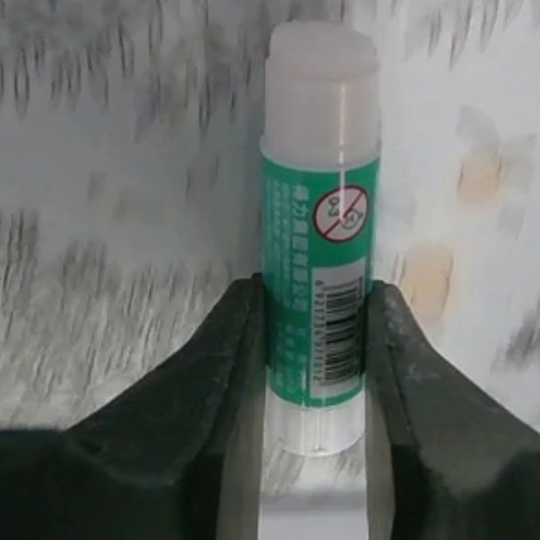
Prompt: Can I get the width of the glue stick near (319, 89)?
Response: about 1.7 centimeters

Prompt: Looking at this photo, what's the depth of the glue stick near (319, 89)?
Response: about 11.3 centimeters

